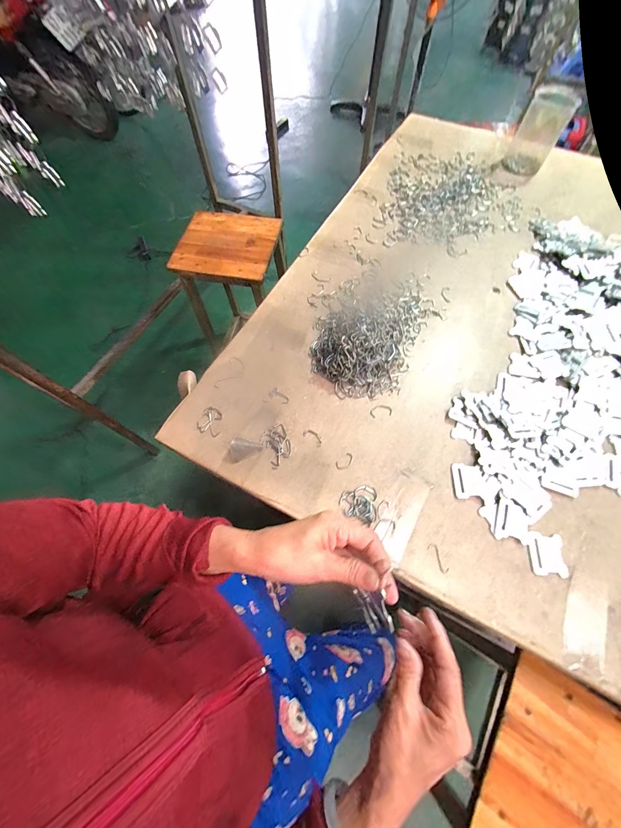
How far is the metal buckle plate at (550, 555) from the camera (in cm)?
40.2
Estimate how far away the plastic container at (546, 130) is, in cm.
75.2
